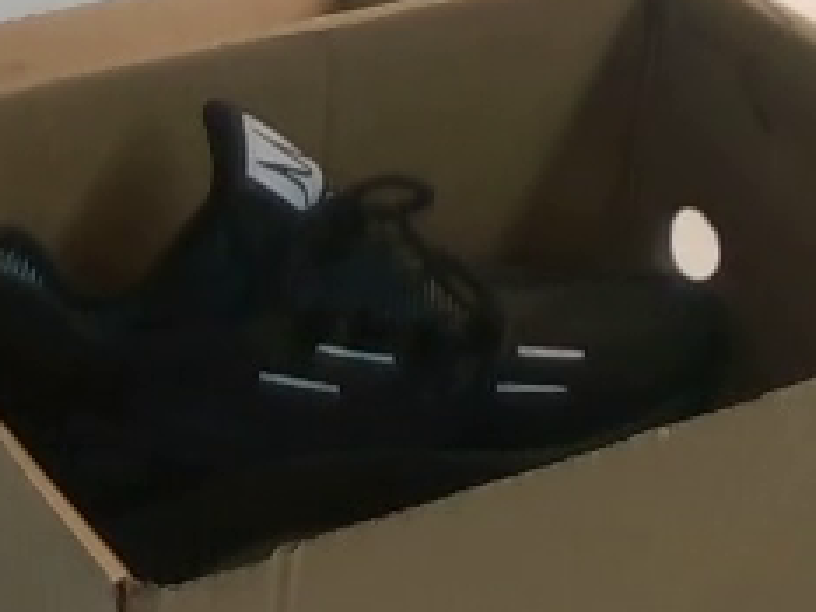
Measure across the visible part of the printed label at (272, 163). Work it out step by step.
Actual size ≈ 2.7 cm
Edge pixels: (245, 143), (318, 197)
Size in pixels = √((318 − 245)² + (197 − 143)²) = 91 px
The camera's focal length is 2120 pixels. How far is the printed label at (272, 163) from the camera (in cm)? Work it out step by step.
Distance from the camera = focal length × actual size / size in pixels = 2120 × 2.7 / 91 = 62.9 cm
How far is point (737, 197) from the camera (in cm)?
68.6
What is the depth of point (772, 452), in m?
0.496
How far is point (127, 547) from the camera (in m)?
0.592
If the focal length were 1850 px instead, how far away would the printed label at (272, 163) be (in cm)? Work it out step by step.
Distance from the camera = focal length × actual size / size in pixels = 1850 × 2.7 / 91 = 54.9 cm
